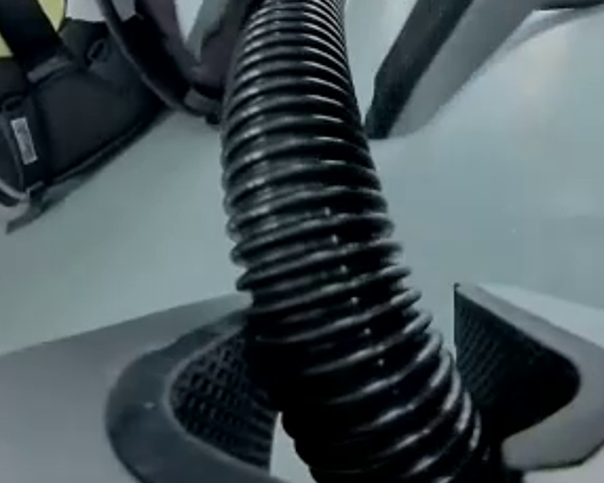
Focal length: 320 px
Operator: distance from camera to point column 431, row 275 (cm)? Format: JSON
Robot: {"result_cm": 36.3}
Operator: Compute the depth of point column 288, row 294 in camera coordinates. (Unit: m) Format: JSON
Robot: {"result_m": 0.099}
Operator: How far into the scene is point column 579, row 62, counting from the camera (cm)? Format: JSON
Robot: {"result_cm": 36.5}
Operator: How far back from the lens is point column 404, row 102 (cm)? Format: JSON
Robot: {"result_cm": 9.5}
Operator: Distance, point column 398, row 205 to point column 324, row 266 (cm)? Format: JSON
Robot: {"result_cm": 32.5}
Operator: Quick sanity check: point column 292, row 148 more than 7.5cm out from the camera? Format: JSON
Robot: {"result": true}
